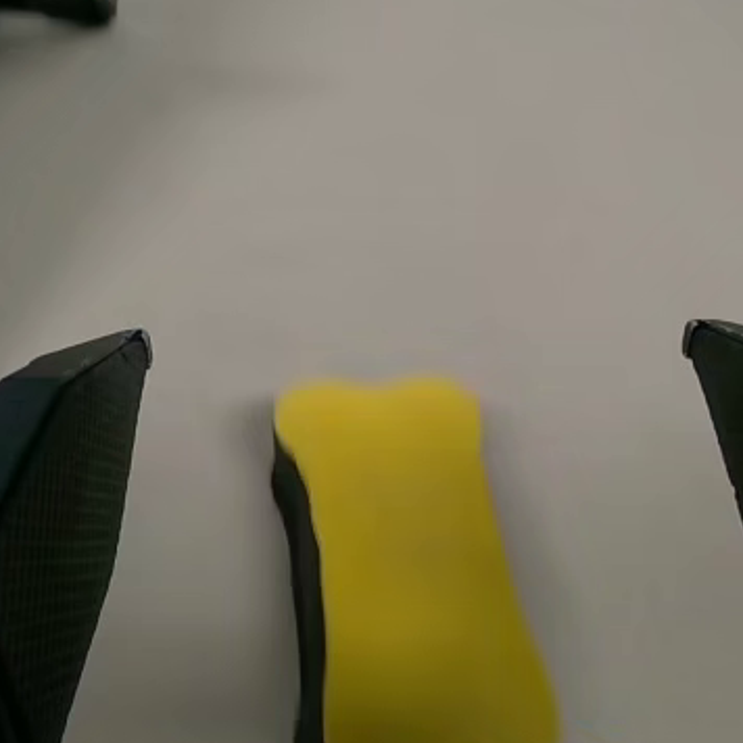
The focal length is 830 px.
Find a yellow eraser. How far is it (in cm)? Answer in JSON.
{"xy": [416, 579], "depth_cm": 15.5}
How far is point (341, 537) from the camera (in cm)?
16.0
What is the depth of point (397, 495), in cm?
16.7
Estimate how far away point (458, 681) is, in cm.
14.3
